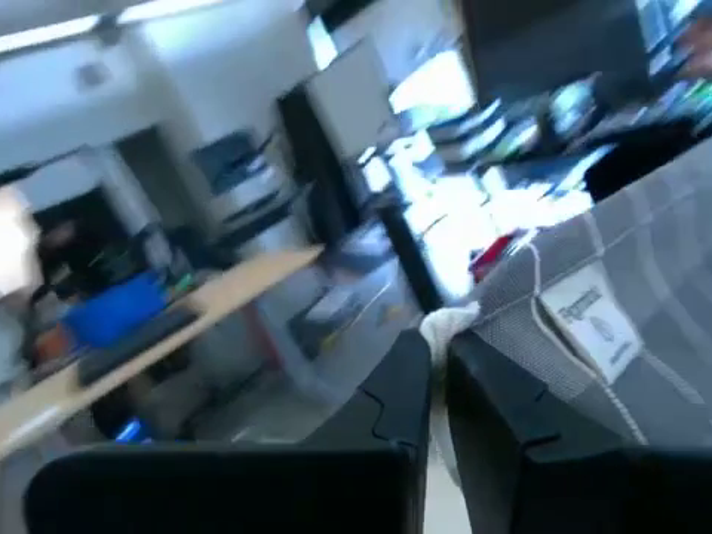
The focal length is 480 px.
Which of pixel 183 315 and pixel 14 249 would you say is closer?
pixel 183 315

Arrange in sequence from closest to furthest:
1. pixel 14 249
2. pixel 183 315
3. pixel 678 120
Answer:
pixel 678 120 → pixel 183 315 → pixel 14 249

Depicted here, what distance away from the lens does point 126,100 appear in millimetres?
3552

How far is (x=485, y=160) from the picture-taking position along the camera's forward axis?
2.83 m

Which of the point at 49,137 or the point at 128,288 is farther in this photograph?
the point at 49,137

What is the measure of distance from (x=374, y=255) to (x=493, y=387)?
4285 millimetres

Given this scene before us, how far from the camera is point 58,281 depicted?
318.7cm

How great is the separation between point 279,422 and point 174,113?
2.37 meters

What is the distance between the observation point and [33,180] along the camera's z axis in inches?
129.63

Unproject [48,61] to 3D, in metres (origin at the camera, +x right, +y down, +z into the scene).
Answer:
(-2.048, -1.372, 3.359)

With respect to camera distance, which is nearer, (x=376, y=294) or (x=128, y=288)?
(x=128, y=288)

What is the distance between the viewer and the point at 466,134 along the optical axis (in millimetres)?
2847

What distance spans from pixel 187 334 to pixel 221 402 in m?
1.38

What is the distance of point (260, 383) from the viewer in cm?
352.8

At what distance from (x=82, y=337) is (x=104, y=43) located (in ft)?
6.97

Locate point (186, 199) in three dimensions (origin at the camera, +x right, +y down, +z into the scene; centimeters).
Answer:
(-123.9, -49.5, 363.2)

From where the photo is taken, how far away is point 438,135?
296.8 cm

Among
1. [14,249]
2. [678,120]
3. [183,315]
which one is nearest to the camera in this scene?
[678,120]

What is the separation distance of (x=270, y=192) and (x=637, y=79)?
258.3 centimetres

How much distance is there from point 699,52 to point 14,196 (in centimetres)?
393.0

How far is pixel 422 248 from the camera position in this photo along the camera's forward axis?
1.94 meters

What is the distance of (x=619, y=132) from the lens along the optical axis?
6.999ft

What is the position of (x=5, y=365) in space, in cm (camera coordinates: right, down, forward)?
(-234.2, 66.3, 337.0)
